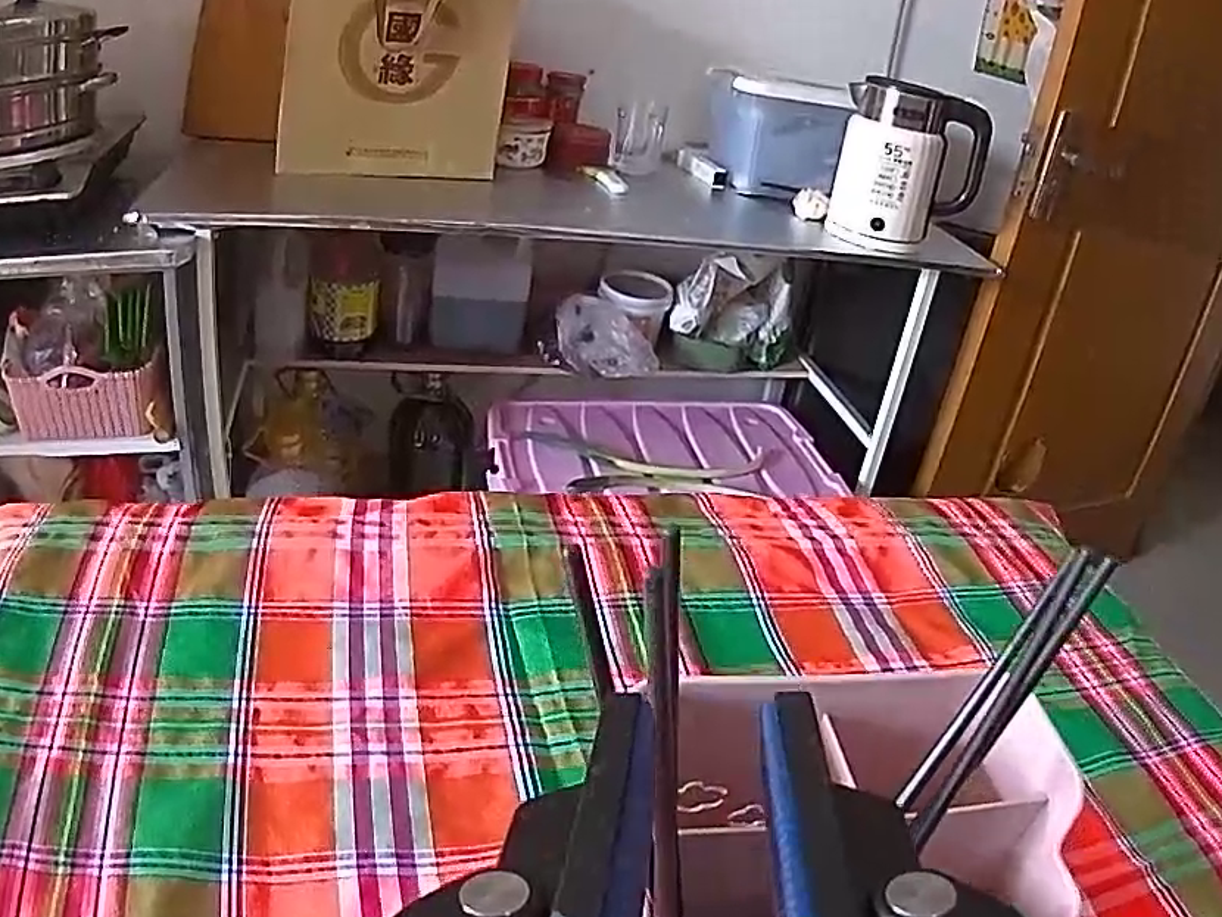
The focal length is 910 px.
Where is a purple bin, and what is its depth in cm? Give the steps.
Position in the image: (654, 449)
Edge pixels: (487, 443), (815, 449)
Size in the image = √((815 - 487)² + (449 - 443)²) = 328 px
True size ≈ 53.9 cm
Depth = focal length × true size / size in the image = 910 × 53.9 / 328 = 149.5 cm
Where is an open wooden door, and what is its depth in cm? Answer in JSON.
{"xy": [1184, 72], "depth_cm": 126.1}
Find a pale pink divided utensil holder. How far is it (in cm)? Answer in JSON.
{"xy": [1000, 825], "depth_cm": 28.8}
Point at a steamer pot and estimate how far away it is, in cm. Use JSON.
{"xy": [19, 72], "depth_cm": 80.6}
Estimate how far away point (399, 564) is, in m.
0.500
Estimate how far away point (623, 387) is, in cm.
155.2
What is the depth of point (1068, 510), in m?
1.803
